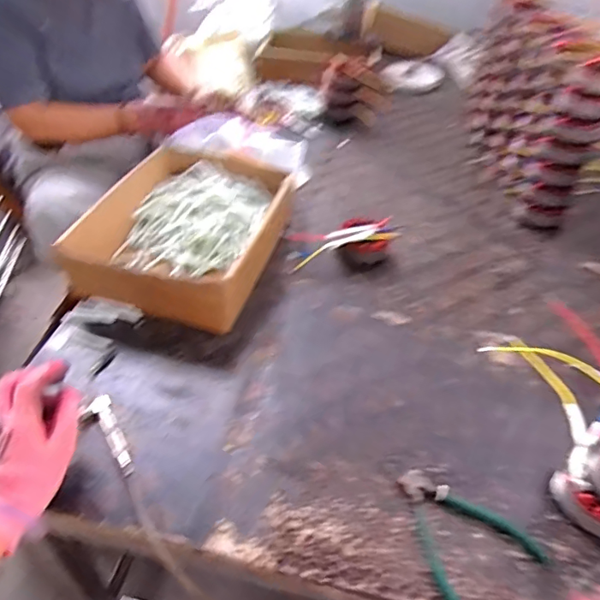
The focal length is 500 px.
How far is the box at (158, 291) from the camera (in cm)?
77.3
